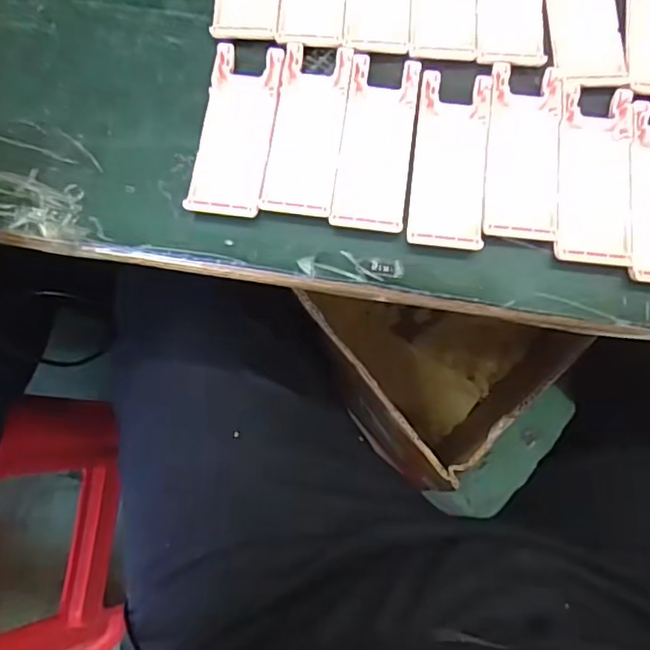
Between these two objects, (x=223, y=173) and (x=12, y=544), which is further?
(x=12, y=544)

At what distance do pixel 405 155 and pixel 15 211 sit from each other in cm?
22.0

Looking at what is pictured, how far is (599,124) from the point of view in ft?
1.08

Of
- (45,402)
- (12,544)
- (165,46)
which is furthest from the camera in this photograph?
(12,544)

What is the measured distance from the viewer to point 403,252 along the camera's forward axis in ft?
1.05

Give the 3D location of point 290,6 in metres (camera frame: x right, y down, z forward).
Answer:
(-0.021, -0.192, 0.352)

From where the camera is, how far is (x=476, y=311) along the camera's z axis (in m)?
0.32

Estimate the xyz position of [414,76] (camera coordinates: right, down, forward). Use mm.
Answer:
(51, -143, 336)

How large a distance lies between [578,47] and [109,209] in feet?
0.94

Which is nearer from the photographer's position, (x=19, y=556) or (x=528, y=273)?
(x=528, y=273)

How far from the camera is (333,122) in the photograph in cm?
33.2

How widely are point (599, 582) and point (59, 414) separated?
0.62 metres

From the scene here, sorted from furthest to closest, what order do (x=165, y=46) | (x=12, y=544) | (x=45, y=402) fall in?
(x=12, y=544) → (x=45, y=402) → (x=165, y=46)

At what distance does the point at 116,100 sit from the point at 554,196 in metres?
0.26

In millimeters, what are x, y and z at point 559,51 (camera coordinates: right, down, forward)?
(137, -160, 343)

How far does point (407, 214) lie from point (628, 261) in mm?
118

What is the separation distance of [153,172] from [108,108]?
0.05 metres

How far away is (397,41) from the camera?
0.35 metres

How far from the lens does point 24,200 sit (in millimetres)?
329

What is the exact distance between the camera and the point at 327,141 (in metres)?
0.33

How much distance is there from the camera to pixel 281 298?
0.49 meters

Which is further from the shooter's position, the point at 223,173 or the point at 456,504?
the point at 456,504

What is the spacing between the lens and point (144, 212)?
0.33 metres
